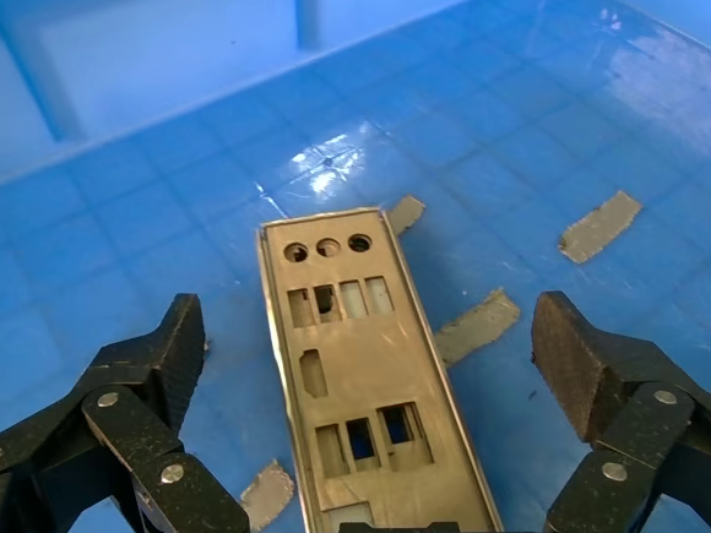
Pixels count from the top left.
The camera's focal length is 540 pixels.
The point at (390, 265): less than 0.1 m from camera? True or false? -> False
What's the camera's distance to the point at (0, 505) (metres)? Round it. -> About 0.08 m
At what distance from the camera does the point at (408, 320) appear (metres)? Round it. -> About 0.15 m
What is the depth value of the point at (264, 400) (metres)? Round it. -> About 0.16 m
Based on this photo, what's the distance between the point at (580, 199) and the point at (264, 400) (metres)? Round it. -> About 0.14 m
